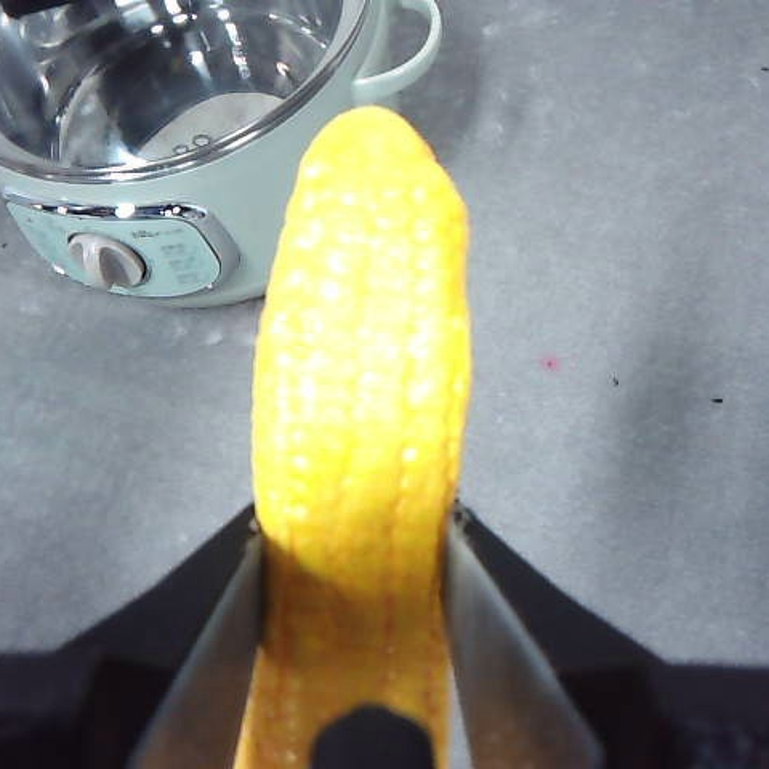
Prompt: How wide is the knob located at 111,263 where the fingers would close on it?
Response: 1.5 inches

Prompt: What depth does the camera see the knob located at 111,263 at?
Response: 14.6 inches

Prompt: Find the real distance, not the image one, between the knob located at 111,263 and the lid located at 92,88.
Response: 6.9 inches

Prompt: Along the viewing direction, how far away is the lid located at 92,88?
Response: 18.8 inches

